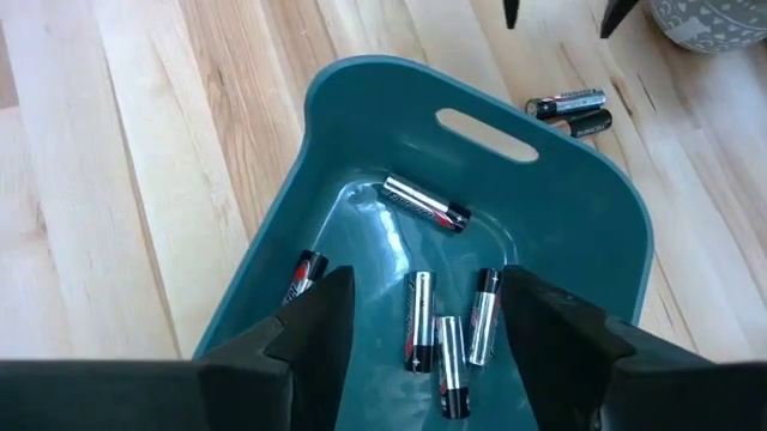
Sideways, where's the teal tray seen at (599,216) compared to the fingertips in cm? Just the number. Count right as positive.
7.9

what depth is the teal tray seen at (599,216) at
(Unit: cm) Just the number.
16.5

